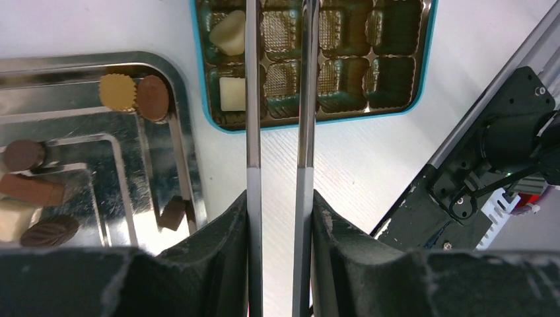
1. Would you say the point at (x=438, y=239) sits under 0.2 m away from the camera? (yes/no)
No
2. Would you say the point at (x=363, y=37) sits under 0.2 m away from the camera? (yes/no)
No
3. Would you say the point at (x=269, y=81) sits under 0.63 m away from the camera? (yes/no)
Yes
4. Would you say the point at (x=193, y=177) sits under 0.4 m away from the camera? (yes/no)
Yes
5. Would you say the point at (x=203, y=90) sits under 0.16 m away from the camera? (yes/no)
No
